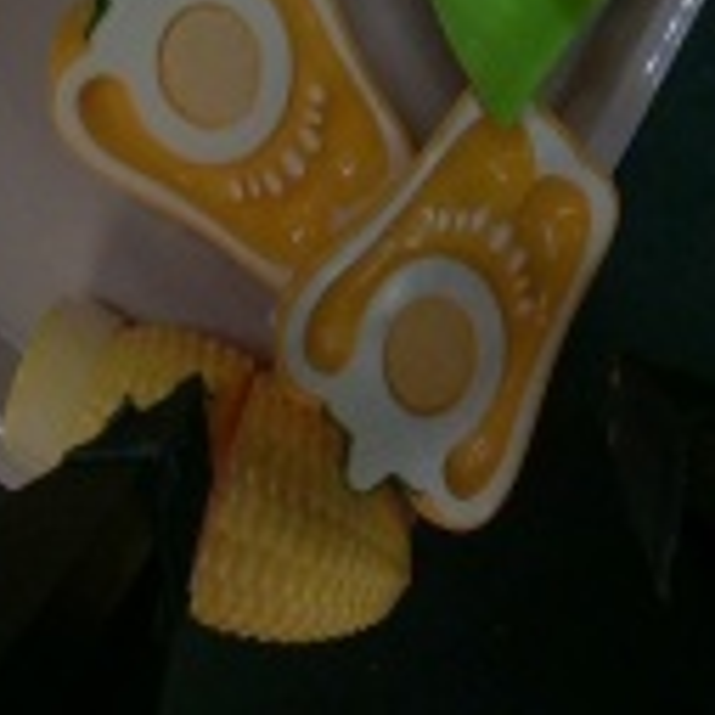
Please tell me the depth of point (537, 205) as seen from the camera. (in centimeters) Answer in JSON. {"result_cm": 14.5}
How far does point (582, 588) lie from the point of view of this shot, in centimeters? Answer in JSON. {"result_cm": 19.6}
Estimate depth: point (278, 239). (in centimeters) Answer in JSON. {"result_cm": 15.2}
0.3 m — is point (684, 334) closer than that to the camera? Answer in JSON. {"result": true}
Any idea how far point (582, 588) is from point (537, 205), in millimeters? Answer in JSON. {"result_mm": 79}
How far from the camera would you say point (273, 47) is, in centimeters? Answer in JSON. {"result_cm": 14.0}
